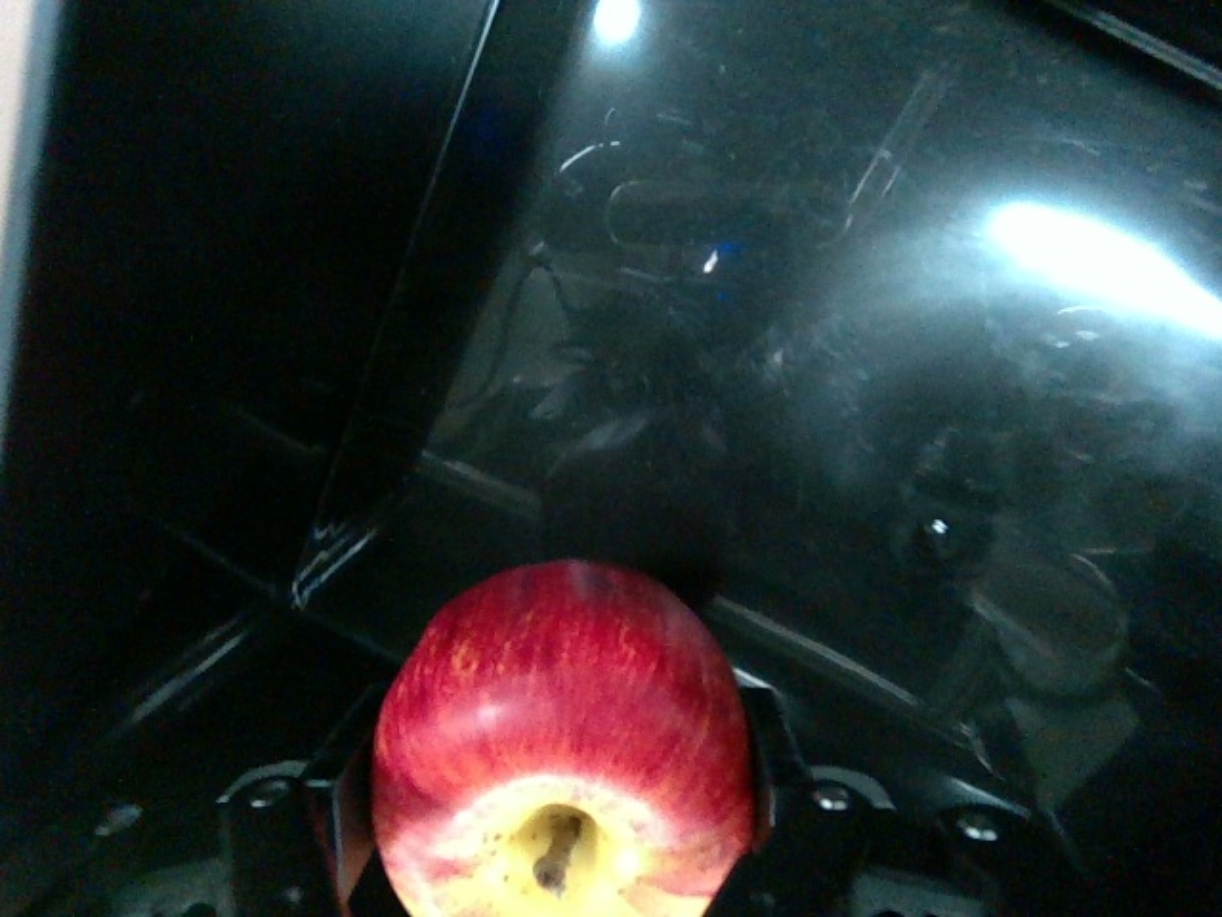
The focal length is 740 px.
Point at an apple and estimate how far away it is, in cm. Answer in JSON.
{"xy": [558, 747], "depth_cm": 11.6}
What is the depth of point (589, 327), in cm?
17.9
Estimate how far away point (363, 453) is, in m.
0.20
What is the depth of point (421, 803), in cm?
11.9
